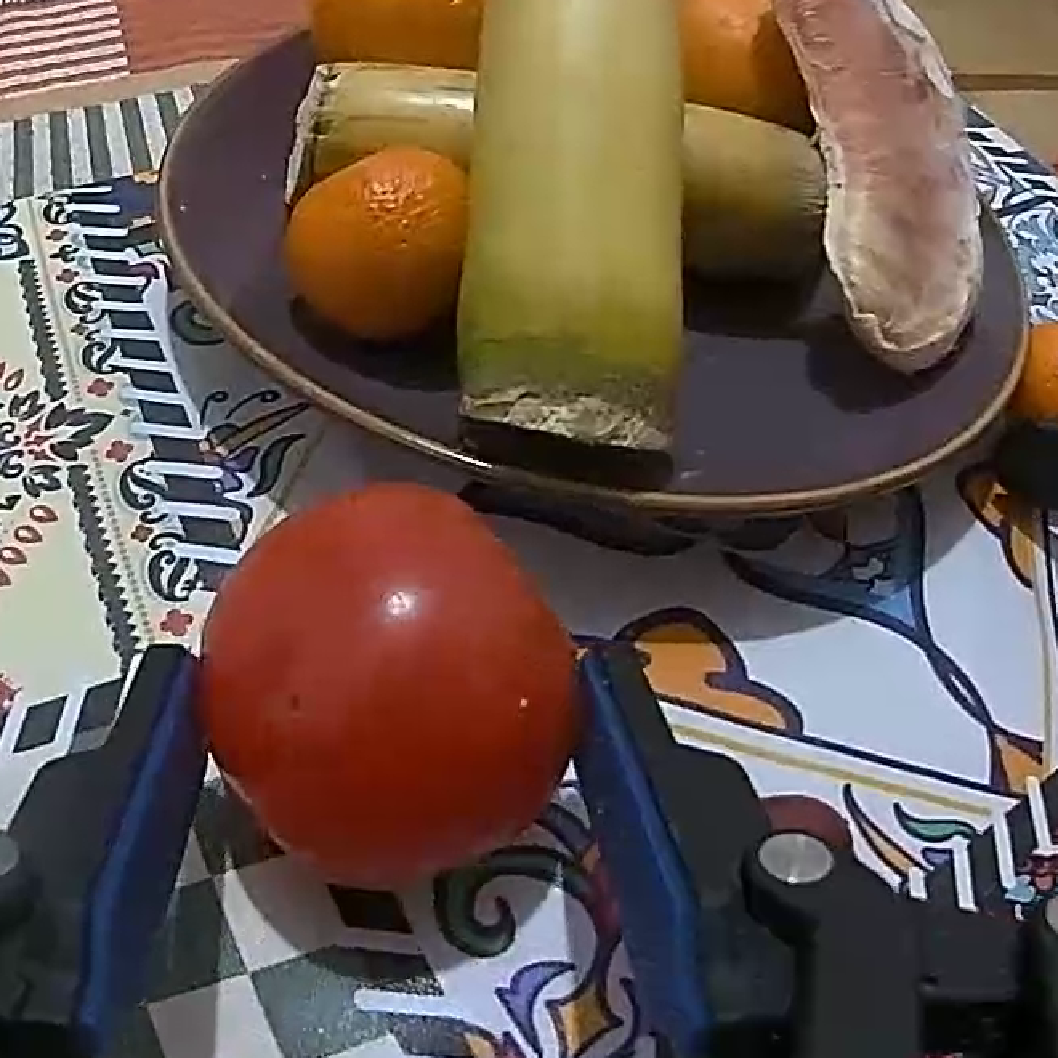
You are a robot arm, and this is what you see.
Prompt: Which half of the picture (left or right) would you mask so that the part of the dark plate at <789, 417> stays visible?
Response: Left.

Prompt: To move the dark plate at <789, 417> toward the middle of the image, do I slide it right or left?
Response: Left.

